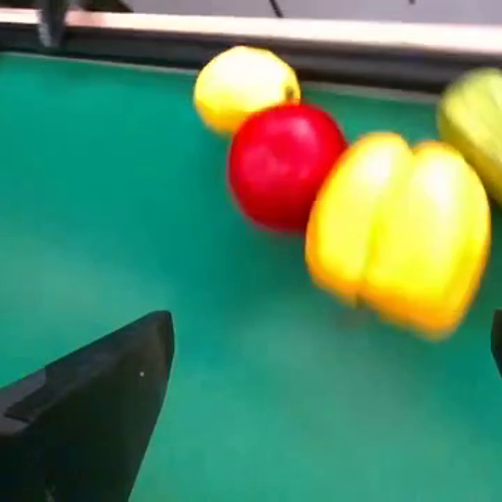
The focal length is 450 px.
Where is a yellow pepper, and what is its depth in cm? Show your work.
Position in the image: (399, 222)
Opposite edges: (320, 190), (485, 263)
Span in pixels = √((485 − 320)² + (263 − 190)²) = 180 px
True span ≈ 7.6 cm
Distance from the camera = focal length × true span ÷ span in pixels = 450 × 7.6 ÷ 180 = 19.0 cm
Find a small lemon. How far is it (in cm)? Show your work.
Position in the image: (248, 82)
Opposite edges: (195, 107), (286, 64)
Span in pixels = √((286 − 195)² + (107 − 64)²) = 101 px
True span ≈ 6.0 cm
Distance from the camera = focal length × true span ÷ span in pixels = 450 × 6.0 ÷ 101 = 26.7 cm
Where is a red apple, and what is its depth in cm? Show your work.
Position in the image: (287, 144)
Opposite edges: (251, 219), (307, 105)
Span in pixels = √((307 − 251)² + (219 − 105)²) = 127 px
True span ≈ 6.5 cm
Distance from the camera = focal length × true span ÷ span in pixels = 450 × 6.5 ÷ 127 = 23.0 cm
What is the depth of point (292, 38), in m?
0.288
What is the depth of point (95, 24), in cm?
37.6
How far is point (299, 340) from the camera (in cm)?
26.2
